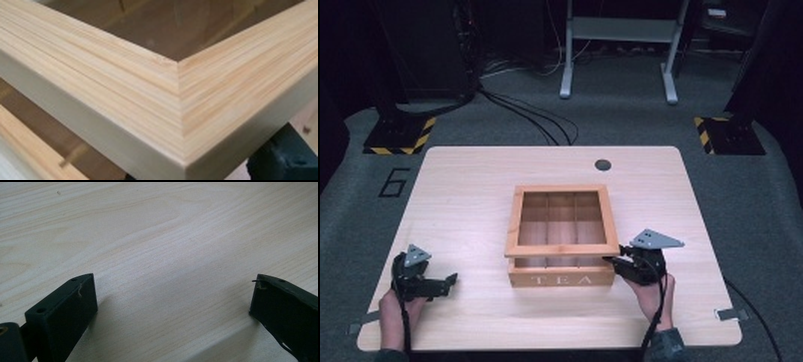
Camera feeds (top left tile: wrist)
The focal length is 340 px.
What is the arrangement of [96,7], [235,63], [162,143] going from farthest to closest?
1. [96,7]
2. [235,63]
3. [162,143]

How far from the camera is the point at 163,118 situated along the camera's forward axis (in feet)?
0.225

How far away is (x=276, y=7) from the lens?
0.214 m

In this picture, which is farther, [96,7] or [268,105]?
[96,7]

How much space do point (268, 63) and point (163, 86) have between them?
0.027 meters

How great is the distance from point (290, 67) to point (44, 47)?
0.065m

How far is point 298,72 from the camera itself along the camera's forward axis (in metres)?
0.079

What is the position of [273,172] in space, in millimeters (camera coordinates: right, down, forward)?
(26, 19, 74)

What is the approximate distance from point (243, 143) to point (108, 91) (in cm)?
3.2

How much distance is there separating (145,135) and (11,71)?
5.3cm

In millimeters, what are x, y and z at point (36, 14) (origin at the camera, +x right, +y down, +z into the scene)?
(-42, -26, 123)

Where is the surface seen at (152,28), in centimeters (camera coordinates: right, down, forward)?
(-0.4, -4.3, 24.6)

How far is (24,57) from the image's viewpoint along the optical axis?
93 millimetres

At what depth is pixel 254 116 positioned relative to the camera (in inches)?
2.67

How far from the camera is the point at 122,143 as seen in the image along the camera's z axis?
7.0 cm

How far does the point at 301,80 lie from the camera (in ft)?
0.257

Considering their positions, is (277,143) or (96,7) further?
(96,7)

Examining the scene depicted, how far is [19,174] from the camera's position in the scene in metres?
0.245

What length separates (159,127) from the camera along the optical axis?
0.066 m

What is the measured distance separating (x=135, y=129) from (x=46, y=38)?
1.93 inches

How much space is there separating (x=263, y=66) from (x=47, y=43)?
0.195 feet

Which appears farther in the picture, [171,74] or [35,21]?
[35,21]

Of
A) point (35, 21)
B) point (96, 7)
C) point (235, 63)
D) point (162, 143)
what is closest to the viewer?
point (162, 143)
